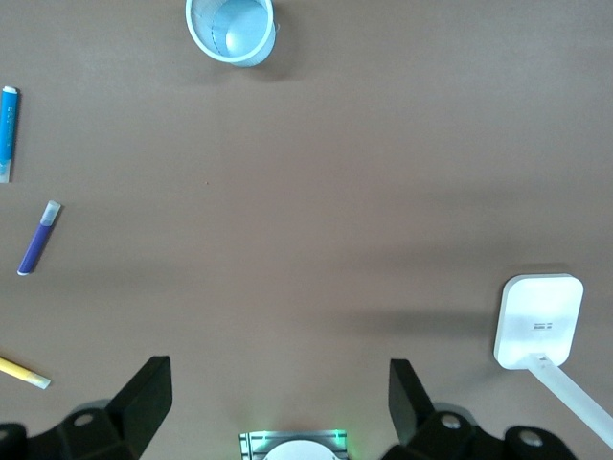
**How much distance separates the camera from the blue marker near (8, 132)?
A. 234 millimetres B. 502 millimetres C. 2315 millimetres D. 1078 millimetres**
B. 502 millimetres

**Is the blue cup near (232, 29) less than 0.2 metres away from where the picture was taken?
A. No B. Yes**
A. No

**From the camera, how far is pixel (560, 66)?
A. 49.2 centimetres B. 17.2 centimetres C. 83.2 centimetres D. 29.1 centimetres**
A. 49.2 centimetres

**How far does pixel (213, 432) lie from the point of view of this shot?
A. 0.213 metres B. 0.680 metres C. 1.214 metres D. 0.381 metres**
B. 0.680 metres

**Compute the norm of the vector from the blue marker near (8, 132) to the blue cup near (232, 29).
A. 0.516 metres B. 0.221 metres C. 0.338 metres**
C. 0.338 metres

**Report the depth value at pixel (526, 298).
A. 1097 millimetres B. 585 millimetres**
B. 585 millimetres

